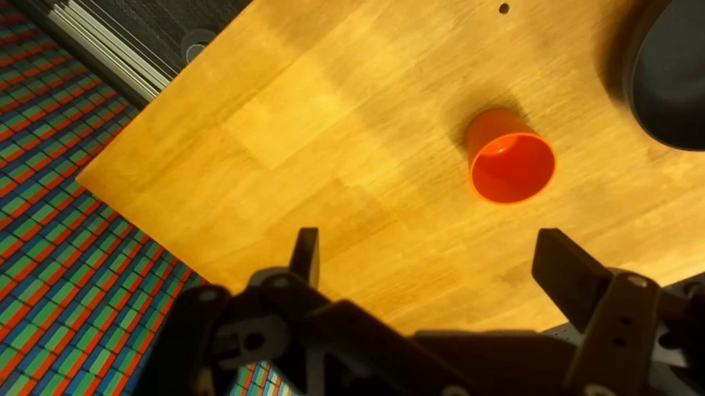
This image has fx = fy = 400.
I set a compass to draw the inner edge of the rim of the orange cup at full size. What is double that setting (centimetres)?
7.0 centimeters
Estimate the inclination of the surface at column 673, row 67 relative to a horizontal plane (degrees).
6°
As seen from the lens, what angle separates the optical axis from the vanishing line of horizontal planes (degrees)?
56°
